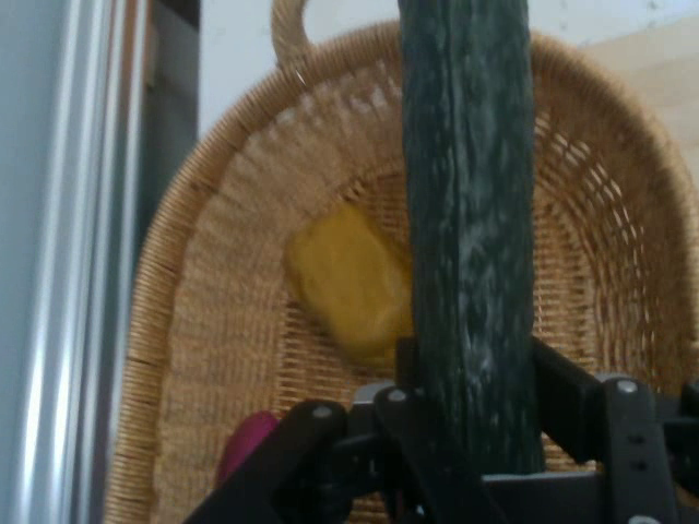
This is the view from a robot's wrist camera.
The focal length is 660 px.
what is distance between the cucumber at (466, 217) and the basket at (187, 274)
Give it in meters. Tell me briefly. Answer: roughly 0.244 metres
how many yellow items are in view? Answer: There is one yellow item.
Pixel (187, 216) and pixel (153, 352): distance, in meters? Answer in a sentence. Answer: My estimate is 0.074 metres.
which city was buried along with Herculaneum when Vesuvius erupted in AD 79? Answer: Pompeii was buried in that eruption.
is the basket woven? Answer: Yes, it's woven.
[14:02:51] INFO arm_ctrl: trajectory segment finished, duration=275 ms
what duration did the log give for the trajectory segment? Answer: The log gives a duration of 275 ms.
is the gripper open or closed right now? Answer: It's closed around the long dark green object.
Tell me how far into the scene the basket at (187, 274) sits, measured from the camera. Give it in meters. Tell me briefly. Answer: About 0.362 metres.
